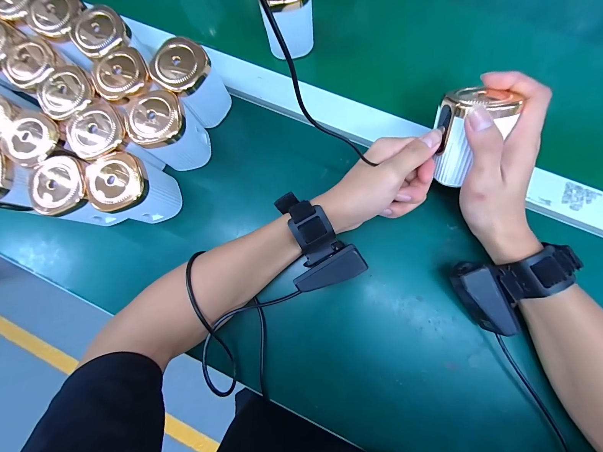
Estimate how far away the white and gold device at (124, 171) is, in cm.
27.8
